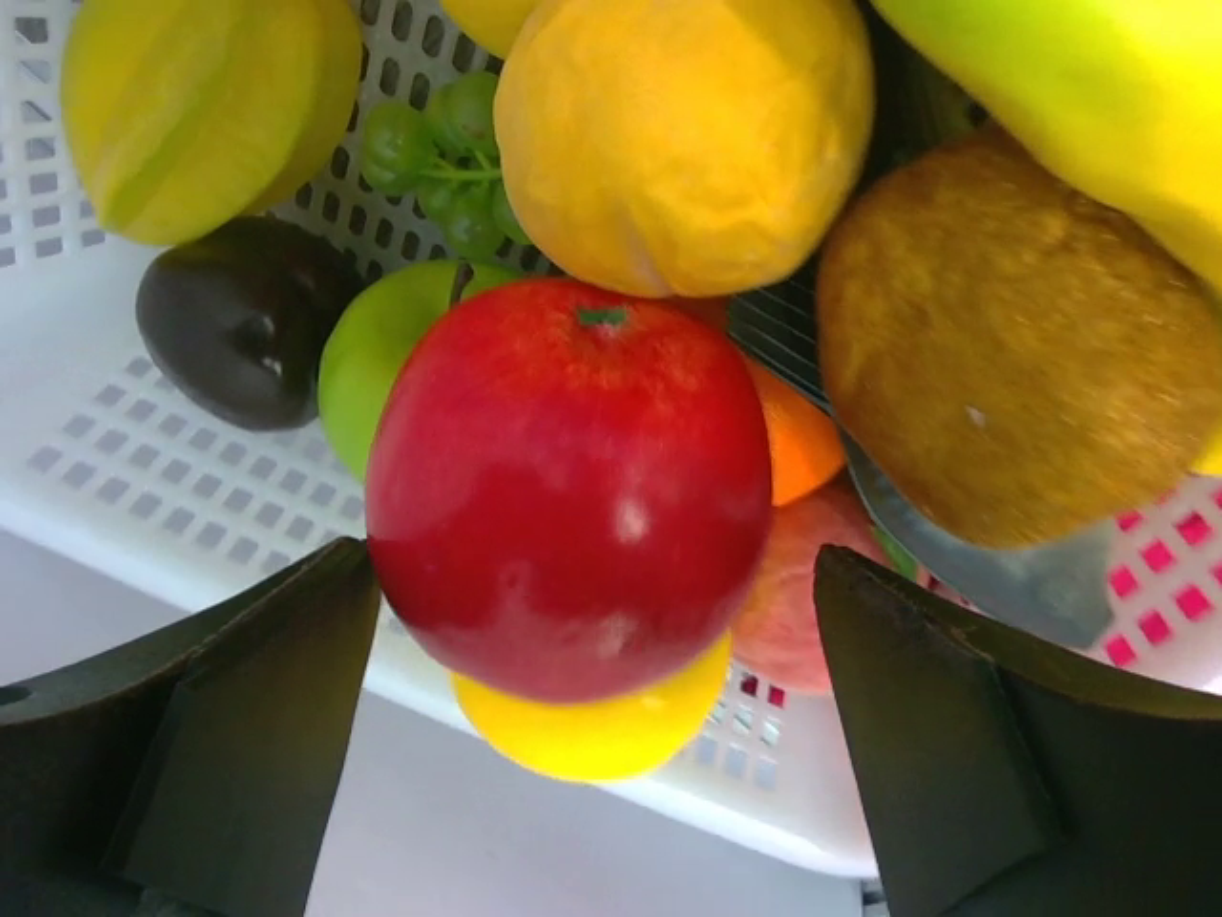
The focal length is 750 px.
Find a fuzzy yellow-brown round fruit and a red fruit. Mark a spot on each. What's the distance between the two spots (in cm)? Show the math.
Fuzzy yellow-brown round fruit: at (684, 138), depth ≈ 10.1 cm
Red fruit: at (569, 478), depth ≈ 11.5 cm
Gap across the image ≈ 4.9 cm
Depth gap = 11.5 - 10.1 = 1.4 cm
Total distance = sqrt(gap across the image^2 + depth gap^2) = sqrt(4.9^2 + 1.4^2) = 5.1 cm
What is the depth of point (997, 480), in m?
0.12
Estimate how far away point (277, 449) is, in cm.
24.6
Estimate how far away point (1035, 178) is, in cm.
10.1
